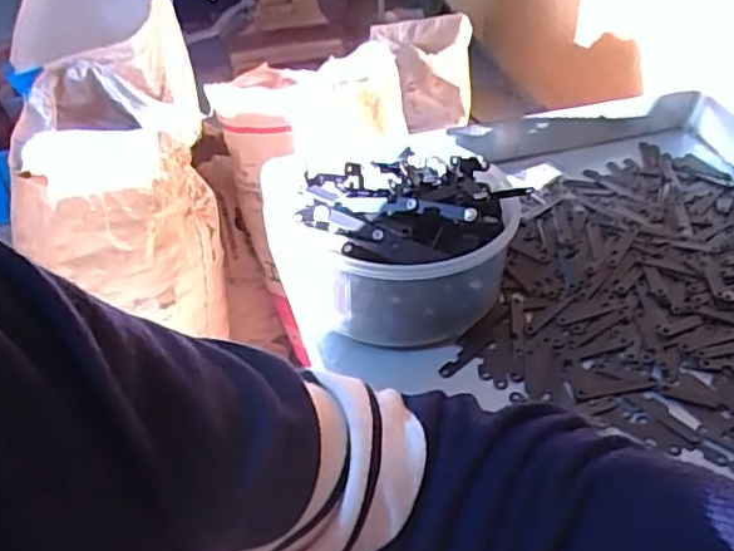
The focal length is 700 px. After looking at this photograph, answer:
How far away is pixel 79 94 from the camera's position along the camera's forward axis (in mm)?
1337

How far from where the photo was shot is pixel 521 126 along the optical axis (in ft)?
1.983

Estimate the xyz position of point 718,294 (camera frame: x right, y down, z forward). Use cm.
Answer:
(24.2, 1.3, 46.4)

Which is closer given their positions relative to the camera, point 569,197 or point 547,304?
point 547,304

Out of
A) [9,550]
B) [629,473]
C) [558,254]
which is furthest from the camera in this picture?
[558,254]

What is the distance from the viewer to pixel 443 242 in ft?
1.406

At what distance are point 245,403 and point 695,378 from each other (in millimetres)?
295

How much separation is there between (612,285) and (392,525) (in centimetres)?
28.1

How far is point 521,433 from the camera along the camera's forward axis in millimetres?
270

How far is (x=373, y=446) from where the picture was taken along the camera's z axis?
10.42 inches

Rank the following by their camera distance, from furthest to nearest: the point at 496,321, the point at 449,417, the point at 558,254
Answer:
1. the point at 558,254
2. the point at 496,321
3. the point at 449,417

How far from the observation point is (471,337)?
44.8cm

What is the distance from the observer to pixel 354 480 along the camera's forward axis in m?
0.259

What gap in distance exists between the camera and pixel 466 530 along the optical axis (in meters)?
0.269

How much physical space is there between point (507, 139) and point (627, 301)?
213mm

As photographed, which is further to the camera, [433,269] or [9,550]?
[433,269]

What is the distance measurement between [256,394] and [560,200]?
391 millimetres

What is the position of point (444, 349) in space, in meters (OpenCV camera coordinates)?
(0.051, 0.047, 0.438)

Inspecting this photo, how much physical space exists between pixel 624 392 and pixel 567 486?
0.173 meters

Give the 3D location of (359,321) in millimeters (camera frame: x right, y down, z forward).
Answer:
(-3, 29, 437)

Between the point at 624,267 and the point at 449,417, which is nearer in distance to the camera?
the point at 449,417

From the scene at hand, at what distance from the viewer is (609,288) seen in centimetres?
47.6
